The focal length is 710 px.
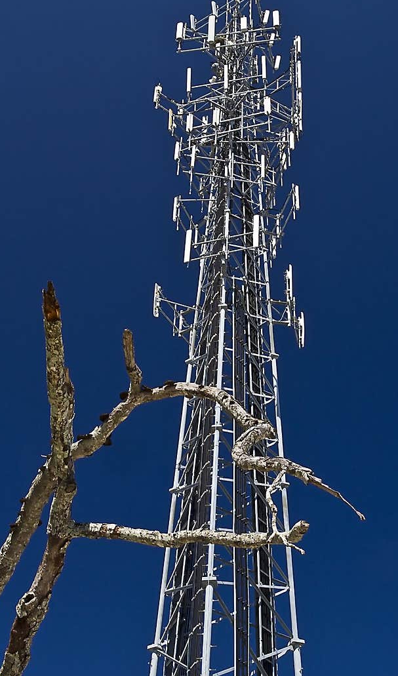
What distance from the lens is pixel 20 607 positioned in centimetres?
596

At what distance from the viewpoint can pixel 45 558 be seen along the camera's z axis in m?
6.06

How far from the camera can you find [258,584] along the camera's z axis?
54.7 ft

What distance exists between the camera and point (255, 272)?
2193 centimetres

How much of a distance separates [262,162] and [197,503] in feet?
37.8

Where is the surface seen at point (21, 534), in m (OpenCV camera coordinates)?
(-1.57, 1.74, 6.40)

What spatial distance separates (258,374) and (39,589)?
14.7 m

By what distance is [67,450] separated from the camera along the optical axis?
595cm

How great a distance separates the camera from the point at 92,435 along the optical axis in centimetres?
636

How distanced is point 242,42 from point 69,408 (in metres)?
23.0

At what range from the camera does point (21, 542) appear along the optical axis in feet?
21.0

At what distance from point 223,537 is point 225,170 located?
18.4 meters

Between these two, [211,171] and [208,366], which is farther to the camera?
[211,171]

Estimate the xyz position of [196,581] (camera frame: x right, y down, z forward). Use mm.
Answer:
(-52, 5669, 16680)

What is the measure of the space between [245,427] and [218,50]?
2324 cm

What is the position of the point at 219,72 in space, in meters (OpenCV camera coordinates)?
(0.78, -9.77, 25.96)

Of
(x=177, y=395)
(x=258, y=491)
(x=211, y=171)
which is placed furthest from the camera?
(x=211, y=171)

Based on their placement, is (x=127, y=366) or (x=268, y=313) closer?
(x=127, y=366)

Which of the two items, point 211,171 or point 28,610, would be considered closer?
point 28,610

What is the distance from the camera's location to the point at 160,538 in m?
6.01

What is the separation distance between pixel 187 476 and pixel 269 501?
546 inches

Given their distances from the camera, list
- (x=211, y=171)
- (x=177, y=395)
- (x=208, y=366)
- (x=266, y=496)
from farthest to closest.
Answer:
(x=211, y=171) > (x=208, y=366) > (x=177, y=395) > (x=266, y=496)

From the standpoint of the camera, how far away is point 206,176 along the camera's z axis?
2346 cm
